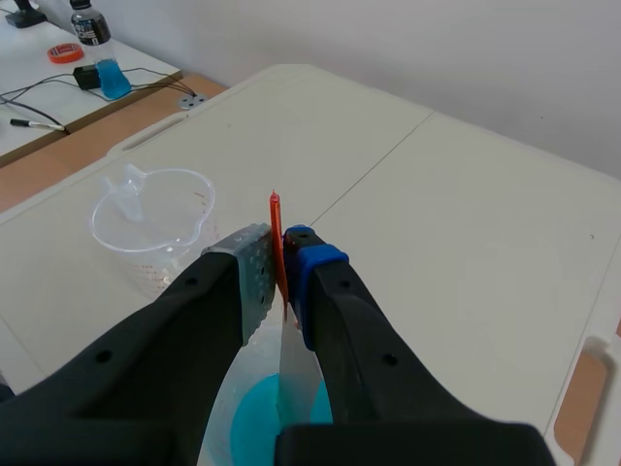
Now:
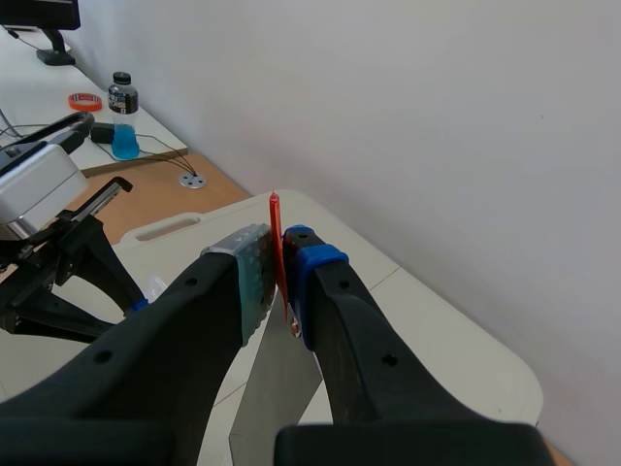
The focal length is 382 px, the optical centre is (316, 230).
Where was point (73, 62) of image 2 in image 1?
[44, 18]
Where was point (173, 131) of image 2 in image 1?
[161, 58]
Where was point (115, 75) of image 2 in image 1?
[72, 1]
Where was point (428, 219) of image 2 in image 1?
[459, 51]
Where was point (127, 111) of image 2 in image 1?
[99, 40]
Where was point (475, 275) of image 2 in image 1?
[532, 102]
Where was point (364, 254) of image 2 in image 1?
[386, 108]
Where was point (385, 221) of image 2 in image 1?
[408, 74]
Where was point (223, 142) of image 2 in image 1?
[212, 49]
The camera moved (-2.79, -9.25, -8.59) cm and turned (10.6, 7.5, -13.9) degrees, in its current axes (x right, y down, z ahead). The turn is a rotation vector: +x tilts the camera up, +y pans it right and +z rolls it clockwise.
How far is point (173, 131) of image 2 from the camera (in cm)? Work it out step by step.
Match in image 1: (161, 58)
Lens distortion: small
With the camera's turn undone = (161, 58) rotated by (-10.6, -7.5, 13.9) degrees = (151, 93)
Disparity in y = 93 - 131 = -38 px
Pixels from centre = 93 - 230 = -137 px
Depth = (focal length * move down - pixels from centre * move ahead) / disparity = (382 * (-9.25) - (-137) * (-8.59)) / (-38) = (-3533.5 - 1176.83) / (-38) = -4710.33 / (-38) = 124.0 cm
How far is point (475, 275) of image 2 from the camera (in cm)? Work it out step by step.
Match in image 1: (532, 102)
Lens distortion: small
With the camera's turn undone = (532, 102) rotated by (-10.6, -7.5, 13.9) degrees = (479, 226)
Disparity in y = 226 - 275 = -49 px
Pixels from centre = 226 - 230 = -4 px
Depth = (focal length * move down - pixels from centre * move ahead) / disparity = (382 * (-9.25) - (-4) * (-8.59)) / (-49) = (-3533.5 - 34.36) / (-49) = -3567.86 / (-49) = 72.8 cm
